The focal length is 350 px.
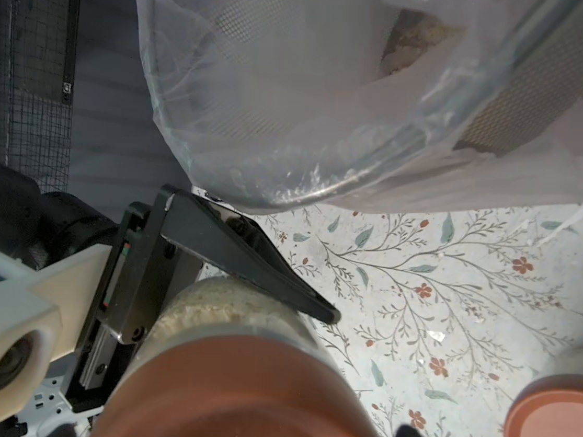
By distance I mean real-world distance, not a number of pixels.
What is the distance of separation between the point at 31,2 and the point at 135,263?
0.49 meters

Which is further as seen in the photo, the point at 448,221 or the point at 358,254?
the point at 358,254

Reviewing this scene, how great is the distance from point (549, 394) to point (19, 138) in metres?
0.70

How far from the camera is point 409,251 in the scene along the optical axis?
0.41 meters

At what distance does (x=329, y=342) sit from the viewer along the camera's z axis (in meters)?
0.48

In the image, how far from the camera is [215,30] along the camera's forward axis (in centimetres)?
26.2

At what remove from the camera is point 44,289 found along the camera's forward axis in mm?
114

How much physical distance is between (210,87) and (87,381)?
0.19 meters

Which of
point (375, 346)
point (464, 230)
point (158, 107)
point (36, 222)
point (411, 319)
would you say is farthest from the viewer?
point (375, 346)

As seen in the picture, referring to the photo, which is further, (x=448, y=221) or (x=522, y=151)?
(x=448, y=221)

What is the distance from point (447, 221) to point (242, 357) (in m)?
0.35

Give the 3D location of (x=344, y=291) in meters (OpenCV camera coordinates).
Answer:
(0.065, 0.089, 0.465)

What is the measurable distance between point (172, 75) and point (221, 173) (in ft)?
0.35

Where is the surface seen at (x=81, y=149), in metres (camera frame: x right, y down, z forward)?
(-0.384, -0.118, 0.602)

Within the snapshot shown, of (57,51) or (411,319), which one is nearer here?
(411,319)

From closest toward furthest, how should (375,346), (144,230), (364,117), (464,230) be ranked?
(364,117), (144,230), (464,230), (375,346)

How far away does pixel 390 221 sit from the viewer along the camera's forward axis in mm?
426

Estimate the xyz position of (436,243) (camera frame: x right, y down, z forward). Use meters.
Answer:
(0.147, 0.026, 0.392)

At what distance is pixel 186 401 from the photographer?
6.7cm

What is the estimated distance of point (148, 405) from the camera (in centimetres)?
6.6

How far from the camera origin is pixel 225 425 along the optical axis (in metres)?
0.07

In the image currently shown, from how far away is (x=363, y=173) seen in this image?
0.12 meters

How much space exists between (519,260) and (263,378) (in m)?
0.34
